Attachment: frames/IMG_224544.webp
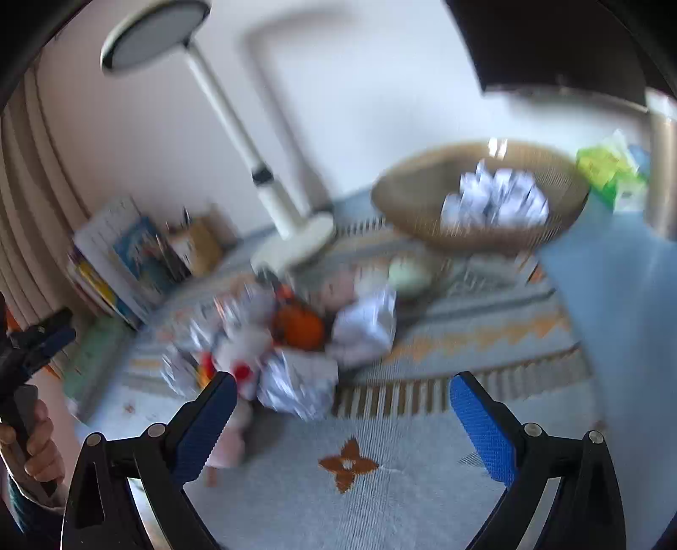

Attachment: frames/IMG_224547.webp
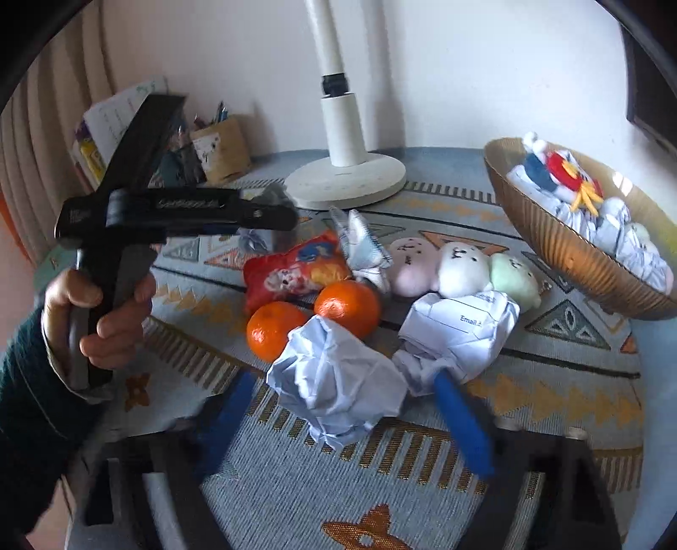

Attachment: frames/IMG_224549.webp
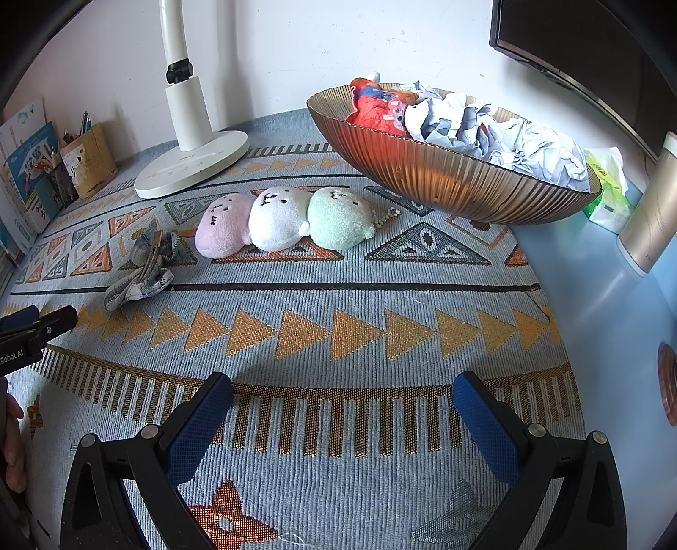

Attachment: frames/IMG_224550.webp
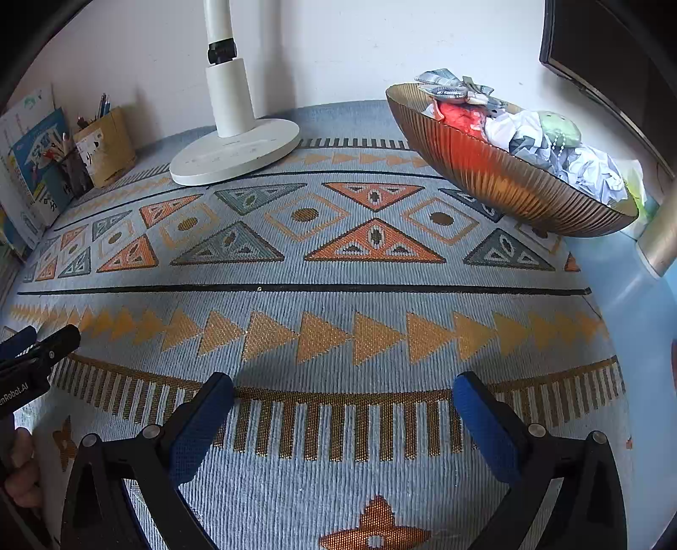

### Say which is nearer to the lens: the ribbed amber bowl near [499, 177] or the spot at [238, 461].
The spot at [238, 461] is closer to the camera.

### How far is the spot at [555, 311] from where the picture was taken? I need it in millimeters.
That's 131mm.

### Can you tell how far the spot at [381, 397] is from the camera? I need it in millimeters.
It's roughly 109mm from the lens.

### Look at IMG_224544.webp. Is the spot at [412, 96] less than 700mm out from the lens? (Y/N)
Y

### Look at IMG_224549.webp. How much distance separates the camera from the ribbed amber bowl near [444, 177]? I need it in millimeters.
That's 118mm.

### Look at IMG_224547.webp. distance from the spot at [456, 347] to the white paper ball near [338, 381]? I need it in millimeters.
Roughly 68mm in a straight line.

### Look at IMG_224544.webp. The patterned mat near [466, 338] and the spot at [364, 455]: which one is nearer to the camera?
Should be the spot at [364, 455].

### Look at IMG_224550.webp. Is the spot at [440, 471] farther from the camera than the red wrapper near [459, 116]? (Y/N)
N

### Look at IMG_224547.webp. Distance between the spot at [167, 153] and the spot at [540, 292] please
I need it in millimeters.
They're about 669mm apart.

